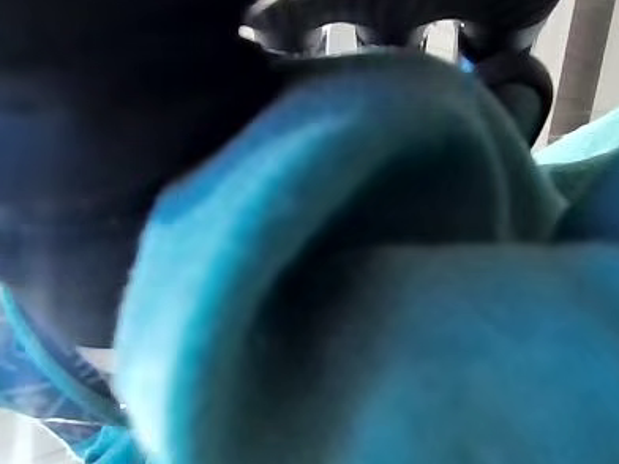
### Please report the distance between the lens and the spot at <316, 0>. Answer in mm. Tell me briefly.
The camera is separated from the spot at <316, 0> by 75 mm.

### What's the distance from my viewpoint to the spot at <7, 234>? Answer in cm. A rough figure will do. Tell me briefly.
The range from the camera to the spot at <7, 234> is 7 cm.

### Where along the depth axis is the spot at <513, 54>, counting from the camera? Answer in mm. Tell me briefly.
The distance between the lens and the spot at <513, 54> is 104 mm.

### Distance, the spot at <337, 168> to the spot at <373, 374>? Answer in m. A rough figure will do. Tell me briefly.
The real-world distance between the spot at <337, 168> and the spot at <373, 374> is approximately 0.02 m.

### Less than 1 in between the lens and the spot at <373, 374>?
No.

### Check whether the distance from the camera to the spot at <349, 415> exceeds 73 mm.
No.

